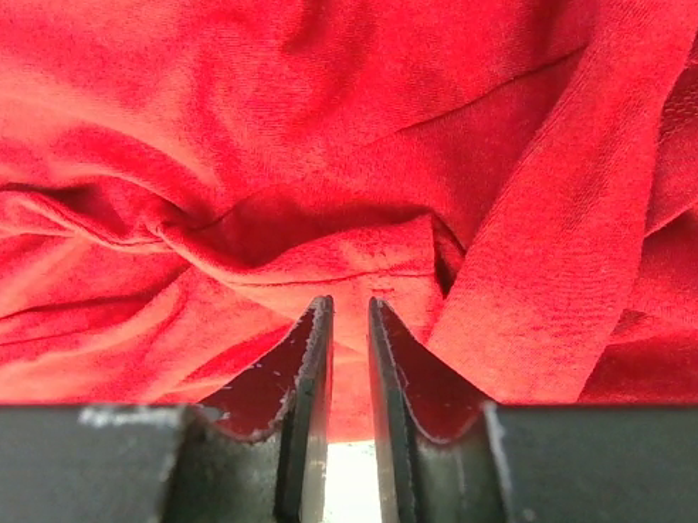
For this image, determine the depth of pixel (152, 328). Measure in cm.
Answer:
22.9
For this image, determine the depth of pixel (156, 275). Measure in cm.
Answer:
23.0
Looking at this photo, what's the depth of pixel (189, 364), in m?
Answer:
0.230
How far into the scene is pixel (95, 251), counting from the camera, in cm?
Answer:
22.9
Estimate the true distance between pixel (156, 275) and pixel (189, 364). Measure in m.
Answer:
0.039
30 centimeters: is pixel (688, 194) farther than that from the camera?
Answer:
no
